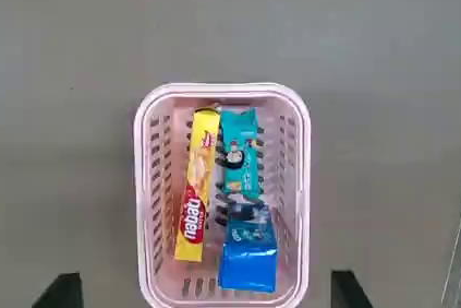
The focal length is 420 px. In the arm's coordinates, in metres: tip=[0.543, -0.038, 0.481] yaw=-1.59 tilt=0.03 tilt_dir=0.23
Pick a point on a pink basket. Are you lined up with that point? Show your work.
Pink basket: at (156, 191)
Where the gripper would land: (231, 138)
Gap right in the image ≈ -0.094 m
Gap up in the image ≈ -0.057 m
Image right, in the arm's axes = (cos(yaw), sin(yaw)) = (cos(-1.59), sin(-1.59)) = (-0.019, -1.000)
Image up, in the arm's axes = (-sin(yaw), cos(yaw)) = (1.000, -0.019)
Move = gap right × image right + gap up × image up = -0.094 × (-0.019, -1.000) + (-0.057) × (1.000, -0.019) = (-0.055, 0.095) m
Goal = tip + move = (0.543, -0.038) + (-0.055, 0.095) = (0.488, 0.057) m
Length of the move = √((-0.055)² + 0.095²) = 0.110 m
Lined up (within 0.02 m)? 0.110 ≥ 0.02, so no
